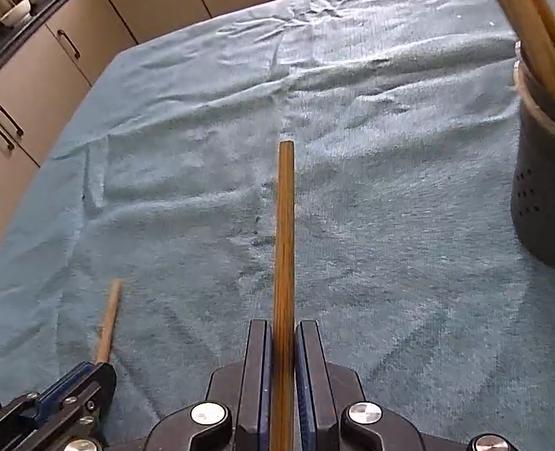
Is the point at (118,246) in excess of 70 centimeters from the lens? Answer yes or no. No.
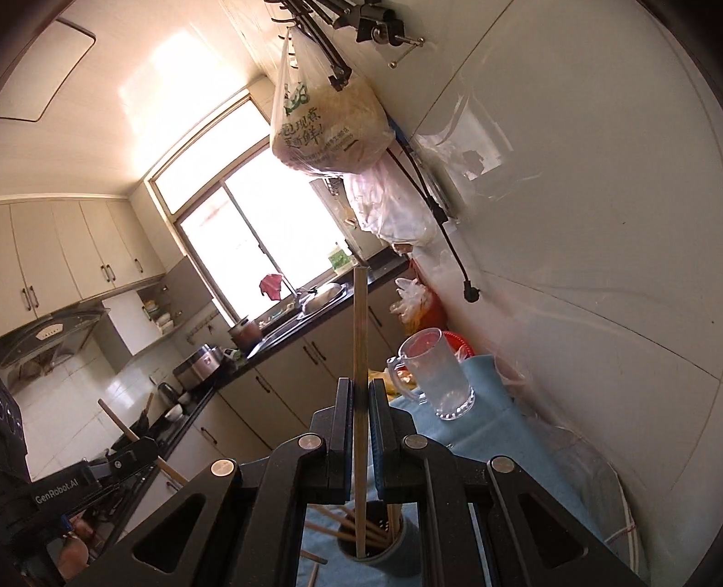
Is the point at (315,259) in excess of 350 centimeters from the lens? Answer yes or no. No.
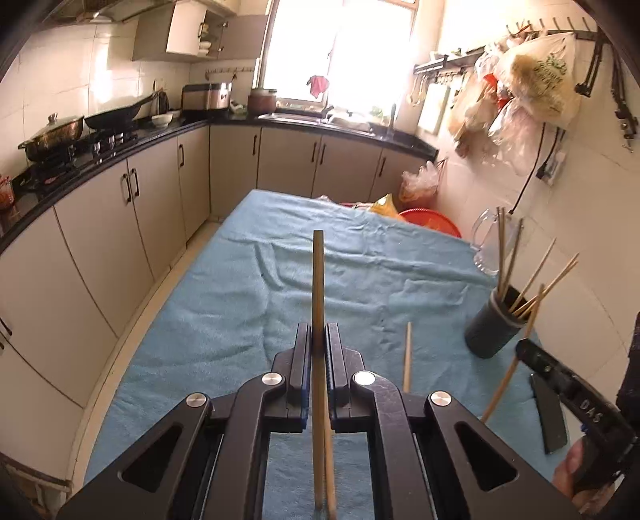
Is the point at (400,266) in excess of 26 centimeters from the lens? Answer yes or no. Yes.
